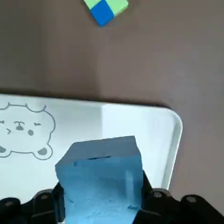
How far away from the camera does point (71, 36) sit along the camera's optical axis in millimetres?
225

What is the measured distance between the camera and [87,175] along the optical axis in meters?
0.121

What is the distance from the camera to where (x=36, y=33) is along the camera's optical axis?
22.4cm

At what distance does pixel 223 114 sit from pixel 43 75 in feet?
0.852

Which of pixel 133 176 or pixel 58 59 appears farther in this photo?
pixel 58 59

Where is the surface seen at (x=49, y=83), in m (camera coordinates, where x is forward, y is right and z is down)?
(0.245, -0.084, -0.038)

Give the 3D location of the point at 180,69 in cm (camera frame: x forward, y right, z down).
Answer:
(23.8, 9.2, -5.7)

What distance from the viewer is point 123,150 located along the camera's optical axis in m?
0.134

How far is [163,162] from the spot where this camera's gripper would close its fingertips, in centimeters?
15.9

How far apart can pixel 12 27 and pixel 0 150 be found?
6.97 inches

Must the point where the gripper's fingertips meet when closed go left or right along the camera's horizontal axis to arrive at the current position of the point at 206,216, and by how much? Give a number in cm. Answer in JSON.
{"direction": "right", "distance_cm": 4.9}

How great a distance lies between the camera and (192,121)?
26.3cm

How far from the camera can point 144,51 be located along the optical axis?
0.231 meters

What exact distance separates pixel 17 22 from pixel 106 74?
4.87 inches

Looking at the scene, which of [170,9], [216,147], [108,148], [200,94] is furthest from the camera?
[216,147]

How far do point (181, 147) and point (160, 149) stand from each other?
0.033 metres

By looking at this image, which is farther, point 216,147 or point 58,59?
point 216,147

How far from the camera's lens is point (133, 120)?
10.30 inches

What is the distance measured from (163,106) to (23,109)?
0.196 m

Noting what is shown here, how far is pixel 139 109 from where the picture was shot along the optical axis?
256 mm

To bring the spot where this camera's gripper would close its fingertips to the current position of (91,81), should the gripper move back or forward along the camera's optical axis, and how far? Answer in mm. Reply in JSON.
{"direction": "forward", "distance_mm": 89}

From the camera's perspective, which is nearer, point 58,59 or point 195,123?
point 58,59

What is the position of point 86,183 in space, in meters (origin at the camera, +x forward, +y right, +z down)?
(0.121, -0.017, 0.048)

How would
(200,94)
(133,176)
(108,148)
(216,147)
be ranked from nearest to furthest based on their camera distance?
(133,176), (108,148), (200,94), (216,147)

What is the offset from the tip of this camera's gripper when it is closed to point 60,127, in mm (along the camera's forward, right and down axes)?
(109, -70, -33)

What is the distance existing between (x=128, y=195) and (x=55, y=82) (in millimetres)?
178

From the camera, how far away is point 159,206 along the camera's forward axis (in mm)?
94
